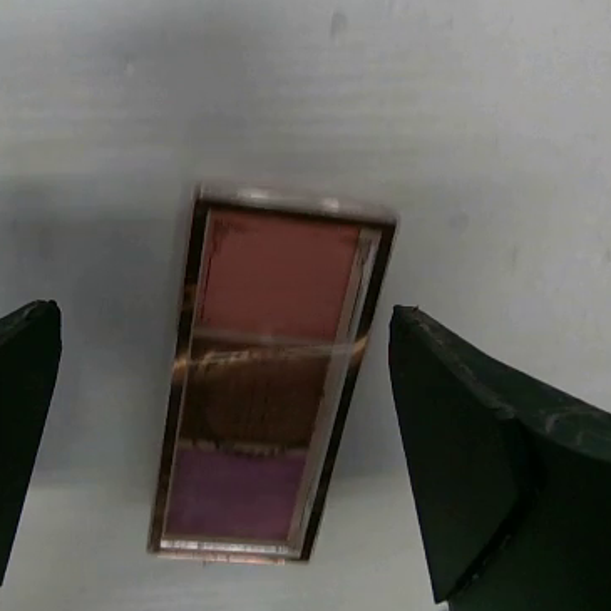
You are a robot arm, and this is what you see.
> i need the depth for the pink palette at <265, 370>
16.1 centimeters
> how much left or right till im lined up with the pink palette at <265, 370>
1.0 centimeters right
